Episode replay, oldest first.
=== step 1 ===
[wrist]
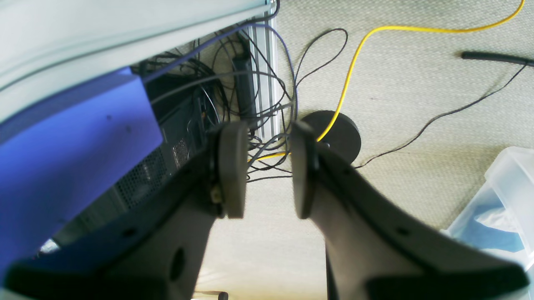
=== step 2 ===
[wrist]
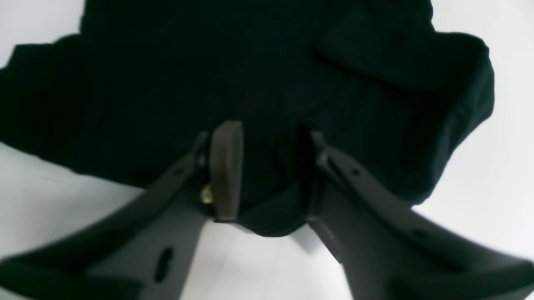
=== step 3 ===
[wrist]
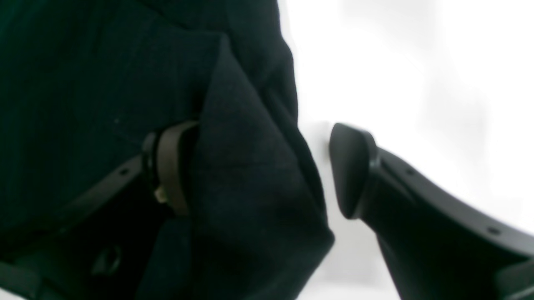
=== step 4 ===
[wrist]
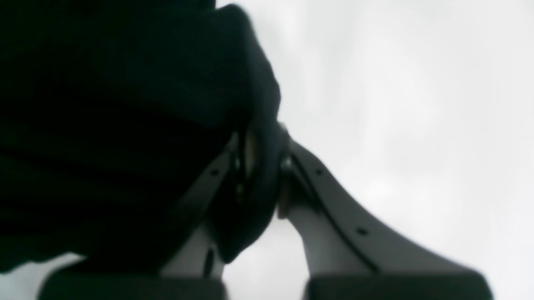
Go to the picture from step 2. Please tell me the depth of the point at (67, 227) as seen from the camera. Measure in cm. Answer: 17.5 centimetres
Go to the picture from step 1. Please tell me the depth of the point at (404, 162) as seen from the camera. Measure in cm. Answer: 75.4 centimetres
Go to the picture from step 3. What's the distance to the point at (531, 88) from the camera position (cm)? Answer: 13.2 centimetres
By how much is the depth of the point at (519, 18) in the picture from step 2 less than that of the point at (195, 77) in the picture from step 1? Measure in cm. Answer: 34.6 centimetres
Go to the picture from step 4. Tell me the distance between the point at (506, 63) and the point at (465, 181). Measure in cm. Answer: 10.9 centimetres
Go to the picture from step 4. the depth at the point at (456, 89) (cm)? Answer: 20.0 centimetres
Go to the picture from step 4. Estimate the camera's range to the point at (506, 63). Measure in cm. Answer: 19.6 centimetres
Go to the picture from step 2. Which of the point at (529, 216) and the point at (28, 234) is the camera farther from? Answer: the point at (529, 216)
